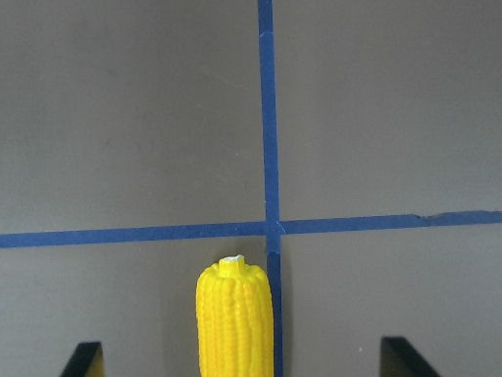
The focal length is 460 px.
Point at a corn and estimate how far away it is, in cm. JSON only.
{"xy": [234, 307], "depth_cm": 28.3}
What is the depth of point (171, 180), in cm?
31.9
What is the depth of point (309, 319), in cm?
33.2
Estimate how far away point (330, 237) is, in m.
0.33
